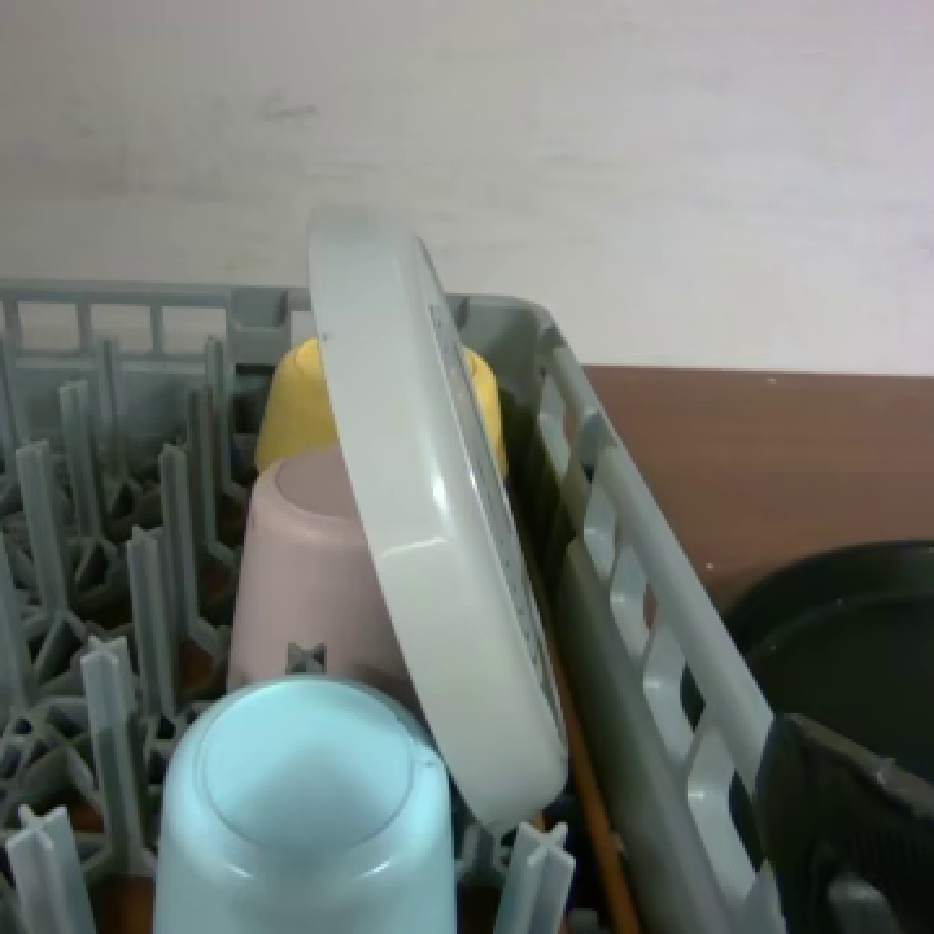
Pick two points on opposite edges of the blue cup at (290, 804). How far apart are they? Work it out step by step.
Real size ~ 5.6 cm
Edges: (164, 804), (450, 804)
Size in the image = 450 - 164 = 286 px
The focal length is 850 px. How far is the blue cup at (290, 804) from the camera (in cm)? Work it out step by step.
Depth = focal length * real size / size in the image = 850 * 5.6 / 286 = 16.6 cm
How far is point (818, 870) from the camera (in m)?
0.09
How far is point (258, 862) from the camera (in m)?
0.15
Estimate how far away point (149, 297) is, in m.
0.44
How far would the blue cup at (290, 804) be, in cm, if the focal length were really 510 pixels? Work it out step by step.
Depth = focal length * real size / size in the image = 510 * 5.6 / 286 = 10.0 cm
